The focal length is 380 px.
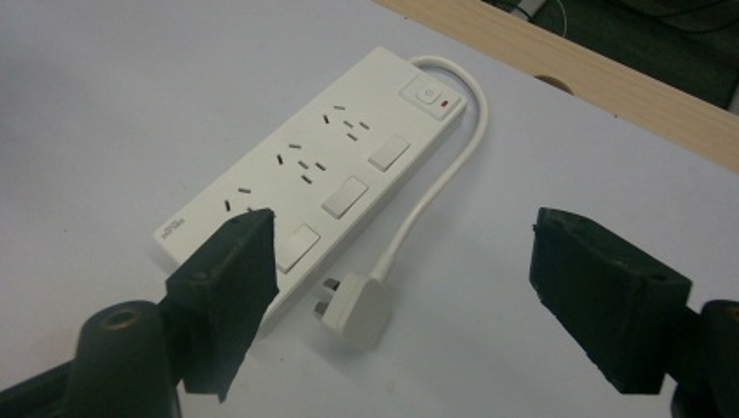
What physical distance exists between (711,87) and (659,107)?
1.246 meters

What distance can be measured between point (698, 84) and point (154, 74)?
1.568 m

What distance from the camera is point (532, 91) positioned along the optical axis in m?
0.312

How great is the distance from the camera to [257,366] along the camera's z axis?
0.690 feet

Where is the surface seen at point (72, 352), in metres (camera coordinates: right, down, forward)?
(-0.165, 0.080, 0.209)

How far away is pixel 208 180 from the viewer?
0.262 m

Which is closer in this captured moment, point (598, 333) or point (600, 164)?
point (598, 333)

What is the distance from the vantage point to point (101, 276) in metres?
0.229

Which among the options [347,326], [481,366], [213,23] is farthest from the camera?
[213,23]

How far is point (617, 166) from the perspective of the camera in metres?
0.282

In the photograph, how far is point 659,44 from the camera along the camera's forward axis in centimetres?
129.4

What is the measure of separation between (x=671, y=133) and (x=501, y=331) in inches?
10.05

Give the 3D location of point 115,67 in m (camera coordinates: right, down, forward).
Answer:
(-0.205, -0.115, 0.305)

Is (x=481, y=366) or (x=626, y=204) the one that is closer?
(x=481, y=366)

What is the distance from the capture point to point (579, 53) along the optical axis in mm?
370

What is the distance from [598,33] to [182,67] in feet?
4.794

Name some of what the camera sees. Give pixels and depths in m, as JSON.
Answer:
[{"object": "plug", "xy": [359, 307], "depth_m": 0.194}]

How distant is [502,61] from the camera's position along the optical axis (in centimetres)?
36.0
